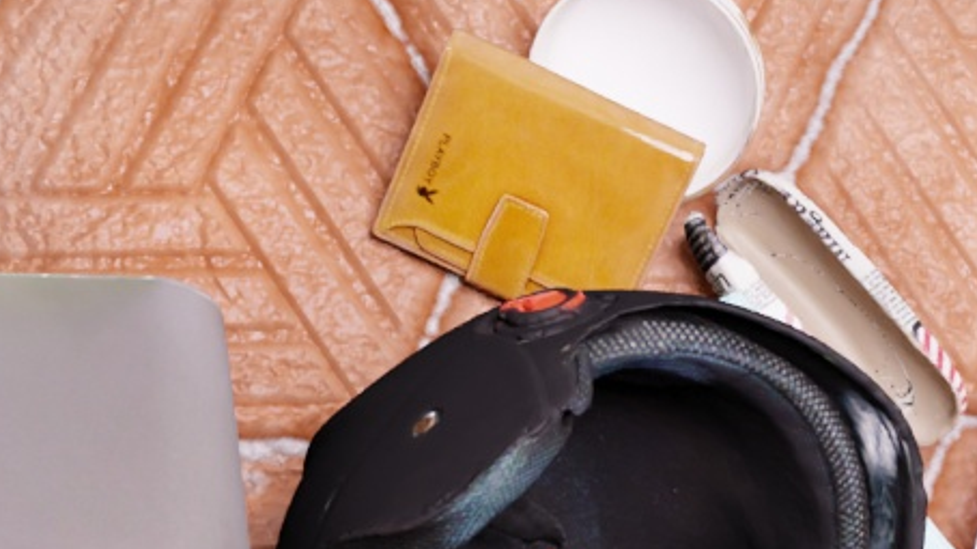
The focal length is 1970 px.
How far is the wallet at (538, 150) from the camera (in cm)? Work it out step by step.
Endpoints: (411, 130), (657, 247)
True span ≈ 12.9 cm
Span in pixels = √((657 − 411)² + (247 − 130)²) = 272 px
Distance from the camera = focal length × true span ÷ span in pixels = 1970 × 12.9 ÷ 272 = 93.4 cm
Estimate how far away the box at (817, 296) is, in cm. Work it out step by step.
Endpoints: (714, 194), (951, 433)
True span ≈ 16.3 cm
Span in pixels = √((951 − 714)² + (433 − 194)²) = 337 px
Distance from the camera = focal length × true span ÷ span in pixels = 1970 × 16.3 ÷ 337 = 95.3 cm
